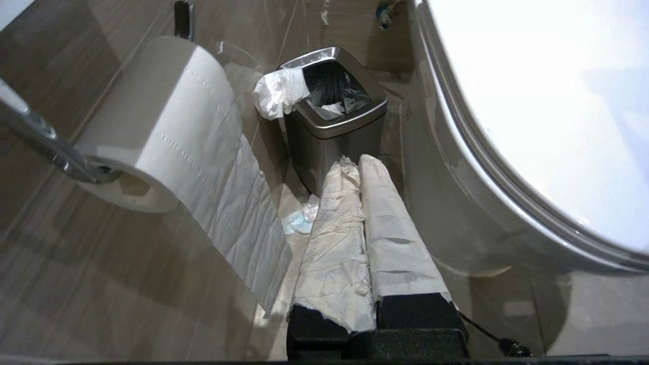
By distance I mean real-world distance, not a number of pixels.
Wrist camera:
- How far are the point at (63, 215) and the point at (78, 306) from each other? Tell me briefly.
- That's roughly 7.4 cm.
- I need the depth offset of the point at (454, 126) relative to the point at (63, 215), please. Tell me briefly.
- The point at (454, 126) is 21.1 cm farther back.
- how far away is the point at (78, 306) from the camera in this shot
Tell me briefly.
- That's 24.6 cm.
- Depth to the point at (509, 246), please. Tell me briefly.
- I'd estimate 42.7 cm.
